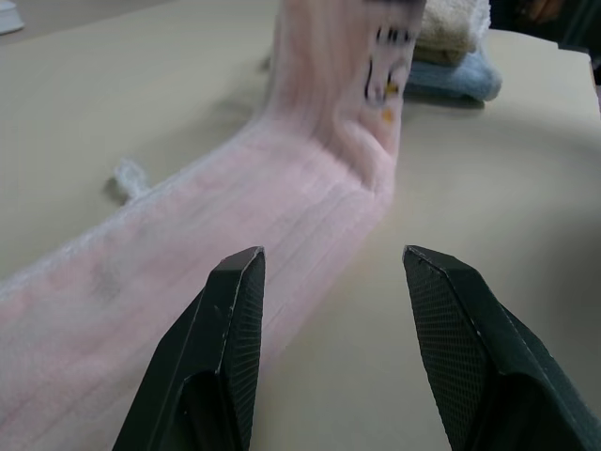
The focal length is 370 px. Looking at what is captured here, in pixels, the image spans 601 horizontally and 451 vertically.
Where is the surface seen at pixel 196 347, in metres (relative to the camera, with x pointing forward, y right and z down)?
(0.063, -0.018, 0.020)

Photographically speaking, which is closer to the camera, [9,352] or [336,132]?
[9,352]

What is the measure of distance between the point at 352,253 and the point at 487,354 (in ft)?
0.412

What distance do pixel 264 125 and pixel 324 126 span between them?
0.043 m

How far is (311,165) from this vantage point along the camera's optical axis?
235 millimetres

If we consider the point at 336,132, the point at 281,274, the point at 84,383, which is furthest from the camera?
the point at 336,132

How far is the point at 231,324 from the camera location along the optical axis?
0.219 feet

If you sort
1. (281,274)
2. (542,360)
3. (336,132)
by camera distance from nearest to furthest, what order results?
(542,360) → (281,274) → (336,132)

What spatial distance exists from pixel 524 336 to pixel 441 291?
0.057 feet

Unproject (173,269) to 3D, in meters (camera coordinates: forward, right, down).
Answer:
(0.166, -0.058, 0.019)

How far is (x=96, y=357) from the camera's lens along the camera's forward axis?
0.440ft

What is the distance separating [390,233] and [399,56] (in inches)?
4.38

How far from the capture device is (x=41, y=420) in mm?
118

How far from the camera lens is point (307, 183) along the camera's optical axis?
0.733 feet

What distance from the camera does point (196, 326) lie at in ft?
0.219

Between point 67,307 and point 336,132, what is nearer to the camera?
point 67,307

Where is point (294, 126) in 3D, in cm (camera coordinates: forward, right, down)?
(26.0, -0.5, -7.1)

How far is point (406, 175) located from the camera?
0.785ft

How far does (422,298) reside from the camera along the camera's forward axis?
0.296ft

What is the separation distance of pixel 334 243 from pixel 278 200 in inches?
1.67

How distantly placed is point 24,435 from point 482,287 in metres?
0.140

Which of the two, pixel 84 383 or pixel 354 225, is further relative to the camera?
pixel 354 225

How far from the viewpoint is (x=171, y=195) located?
0.202 m
